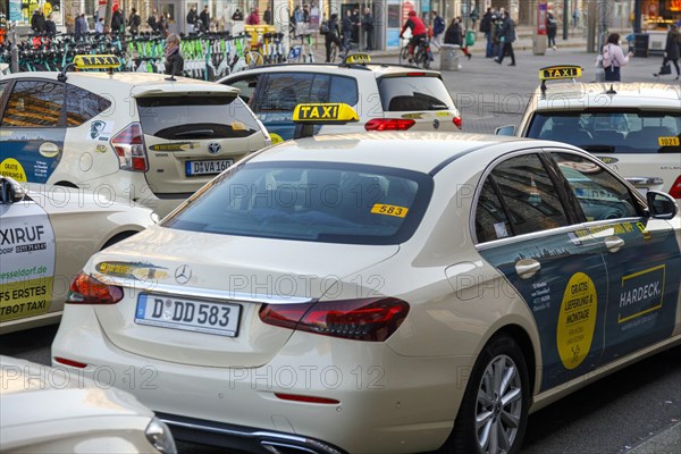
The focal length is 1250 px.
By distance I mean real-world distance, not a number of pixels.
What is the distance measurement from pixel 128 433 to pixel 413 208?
2.07 metres

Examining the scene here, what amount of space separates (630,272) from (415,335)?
201 centimetres

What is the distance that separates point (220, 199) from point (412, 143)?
3.08 ft

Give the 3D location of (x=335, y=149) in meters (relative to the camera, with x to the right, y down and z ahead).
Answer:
(-0.02, -0.36, 5.81)

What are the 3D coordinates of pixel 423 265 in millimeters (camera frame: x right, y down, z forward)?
(327, 149, 4918)

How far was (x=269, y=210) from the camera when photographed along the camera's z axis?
17.6 ft

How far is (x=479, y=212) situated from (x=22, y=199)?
10.7ft

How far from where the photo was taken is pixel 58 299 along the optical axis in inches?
299

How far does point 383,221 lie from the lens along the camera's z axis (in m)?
5.14

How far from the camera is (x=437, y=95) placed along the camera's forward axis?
47.1 feet

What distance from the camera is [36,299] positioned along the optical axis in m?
7.48

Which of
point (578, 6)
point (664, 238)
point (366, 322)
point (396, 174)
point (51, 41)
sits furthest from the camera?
point (578, 6)

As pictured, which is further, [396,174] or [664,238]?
[664,238]

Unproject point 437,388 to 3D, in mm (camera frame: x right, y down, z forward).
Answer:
(370, 617, 4777)

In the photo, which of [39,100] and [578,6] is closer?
[39,100]

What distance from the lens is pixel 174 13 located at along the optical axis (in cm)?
5569

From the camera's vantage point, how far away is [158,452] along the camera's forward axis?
3.52m

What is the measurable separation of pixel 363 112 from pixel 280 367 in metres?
9.02

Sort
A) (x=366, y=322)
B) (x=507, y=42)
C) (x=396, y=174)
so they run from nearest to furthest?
1. (x=366, y=322)
2. (x=396, y=174)
3. (x=507, y=42)

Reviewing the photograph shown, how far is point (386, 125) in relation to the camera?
13328mm

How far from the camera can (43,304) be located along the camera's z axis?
7.52 metres

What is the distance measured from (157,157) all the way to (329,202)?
5259 mm

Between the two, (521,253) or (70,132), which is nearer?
(521,253)
